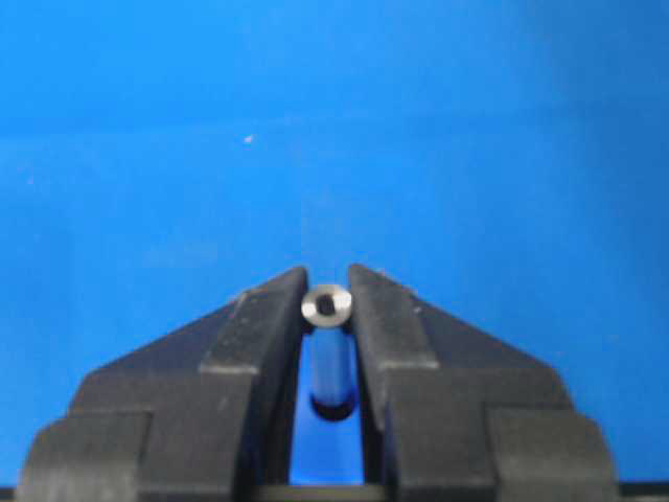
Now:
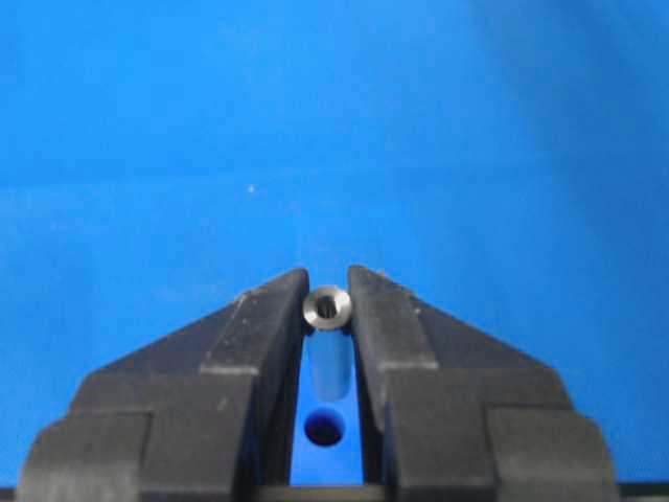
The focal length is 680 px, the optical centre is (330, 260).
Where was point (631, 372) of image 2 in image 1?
out of view
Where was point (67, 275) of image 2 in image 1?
[40, 212]
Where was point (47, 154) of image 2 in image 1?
[17, 79]
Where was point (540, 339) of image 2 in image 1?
[574, 277]
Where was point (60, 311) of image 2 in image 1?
[32, 252]
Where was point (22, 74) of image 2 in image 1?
out of view
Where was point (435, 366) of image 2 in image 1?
on the gripper
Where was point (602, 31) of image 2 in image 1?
out of view
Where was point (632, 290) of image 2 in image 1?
out of view
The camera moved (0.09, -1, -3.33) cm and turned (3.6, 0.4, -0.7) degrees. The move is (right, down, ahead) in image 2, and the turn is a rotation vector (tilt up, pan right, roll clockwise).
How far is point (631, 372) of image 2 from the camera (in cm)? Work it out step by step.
Same point in image 1: out of view, so can't triangulate
Depth by eye ≈ 28.6 cm
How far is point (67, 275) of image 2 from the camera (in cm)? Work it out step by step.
Same point in image 1: (40, 212)
Lens distortion: small
With the camera's turn undone = (40, 212) rotated by (-3.6, -0.4, 0.7) degrees = (35, 251)
Disparity in x = 35 - 67 = -32 px
Pixels from centre = 35 - 330 = -295 px
Depth = (focal length · move right - pixels from centre · move ahead) / disparity = (680 · 0.09 - (-295) · (-3.33)) / (-32) = (61.2 - 982.35) / (-32) = -921.15 / (-32) = 28.8 cm
